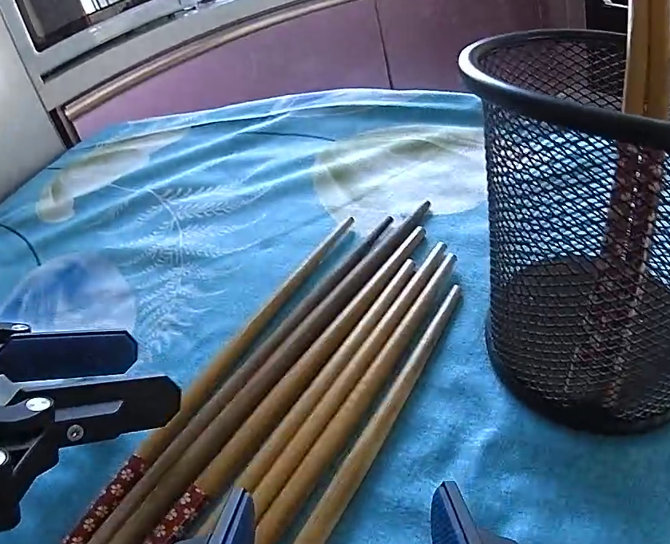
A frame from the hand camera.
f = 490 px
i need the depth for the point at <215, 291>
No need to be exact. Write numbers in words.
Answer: Two hundred twenty-seven millimetres
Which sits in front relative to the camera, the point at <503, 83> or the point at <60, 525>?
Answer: The point at <503, 83>
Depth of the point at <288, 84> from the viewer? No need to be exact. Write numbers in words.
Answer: Nine hundred thirty-nine millimetres
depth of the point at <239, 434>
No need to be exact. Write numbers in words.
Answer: One hundred fifty-three millimetres
